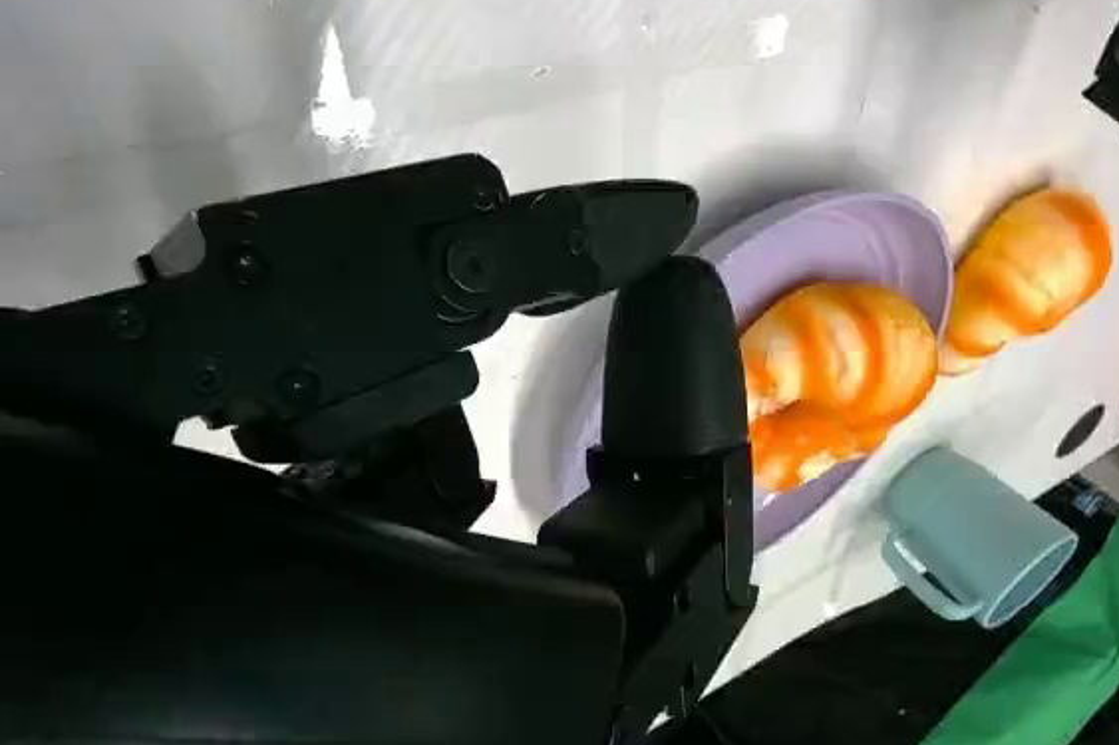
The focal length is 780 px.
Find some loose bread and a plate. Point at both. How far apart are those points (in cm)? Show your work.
Loose bread: at (1032, 267), depth ≈ 34.9 cm
Plate: at (885, 237), depth ≈ 30.0 cm
Difference in the image plane ≈ 8.3 cm
Depth difference = 34.9 − 30.0 = 4.9 cm
Total distance = √(difference in the image plane² + depth difference²) = √(8.3² + 4.9²) = 9.6 cm
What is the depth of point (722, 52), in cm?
22.7
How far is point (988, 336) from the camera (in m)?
0.368
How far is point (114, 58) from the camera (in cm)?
14.9
